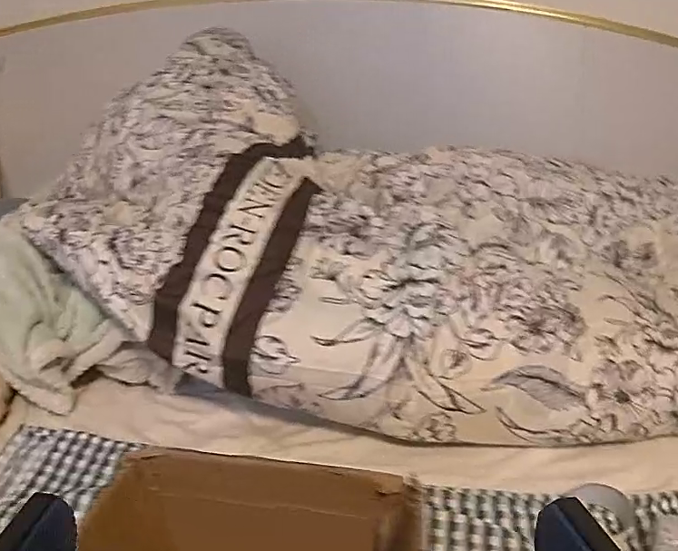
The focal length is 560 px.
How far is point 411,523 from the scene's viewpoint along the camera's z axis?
0.355 m

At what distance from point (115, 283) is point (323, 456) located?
0.327m

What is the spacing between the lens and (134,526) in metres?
0.386

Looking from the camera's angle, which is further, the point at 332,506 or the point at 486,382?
the point at 486,382

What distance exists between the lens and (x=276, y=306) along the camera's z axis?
62.6cm

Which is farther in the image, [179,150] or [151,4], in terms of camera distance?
[151,4]

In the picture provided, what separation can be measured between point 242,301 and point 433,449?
287 millimetres

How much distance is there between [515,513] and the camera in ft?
1.768

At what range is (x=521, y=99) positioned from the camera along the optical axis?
122.4 centimetres

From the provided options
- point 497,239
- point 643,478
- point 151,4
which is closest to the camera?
point 643,478

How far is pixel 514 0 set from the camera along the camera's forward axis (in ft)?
3.762

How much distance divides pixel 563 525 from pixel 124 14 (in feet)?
5.046

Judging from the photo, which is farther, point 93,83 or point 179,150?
point 93,83

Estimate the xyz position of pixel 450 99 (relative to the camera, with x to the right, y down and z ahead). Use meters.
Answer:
(0.263, -0.416, 1.254)

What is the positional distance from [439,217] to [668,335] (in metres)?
0.357

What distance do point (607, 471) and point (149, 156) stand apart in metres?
0.791

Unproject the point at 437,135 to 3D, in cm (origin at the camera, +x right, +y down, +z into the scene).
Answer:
(23.3, -33.4, 128.9)

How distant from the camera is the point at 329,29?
124.0cm

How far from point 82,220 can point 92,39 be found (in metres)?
0.913

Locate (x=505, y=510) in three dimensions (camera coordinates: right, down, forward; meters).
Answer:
(0.182, 0.246, 0.543)

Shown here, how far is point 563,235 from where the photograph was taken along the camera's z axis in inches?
32.11

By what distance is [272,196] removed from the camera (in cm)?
69.3

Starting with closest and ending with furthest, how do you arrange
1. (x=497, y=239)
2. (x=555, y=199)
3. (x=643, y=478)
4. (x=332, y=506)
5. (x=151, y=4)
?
(x=332, y=506) < (x=643, y=478) < (x=497, y=239) < (x=555, y=199) < (x=151, y=4)
